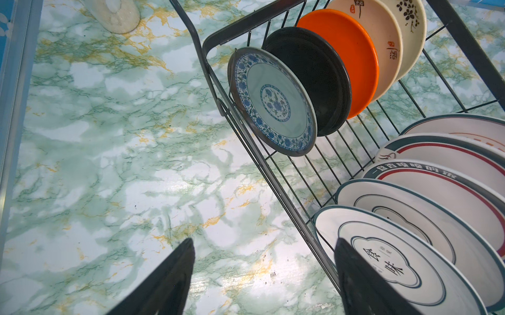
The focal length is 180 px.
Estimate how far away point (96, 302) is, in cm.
23.8
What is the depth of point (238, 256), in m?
0.278
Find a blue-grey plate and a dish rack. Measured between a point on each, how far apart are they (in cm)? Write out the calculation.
Blue-grey plate: pixel (269, 93), depth ~ 21.4 cm
Dish rack: pixel (297, 187), depth ~ 31.2 cm
Offset in the image plane ~ 13.8 cm
Depth offset = 31.2 - 21.4 = 9.8 cm
Straight-line distance = sqrt(offset in the image plane**2 + depth offset**2) = sqrt(13.8**2 + 9.8**2) = 16.9 cm
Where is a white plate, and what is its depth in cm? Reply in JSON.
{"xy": [421, 274], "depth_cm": 17.8}
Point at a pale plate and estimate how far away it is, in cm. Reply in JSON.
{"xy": [372, 14], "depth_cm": 20.5}
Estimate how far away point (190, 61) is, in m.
0.312
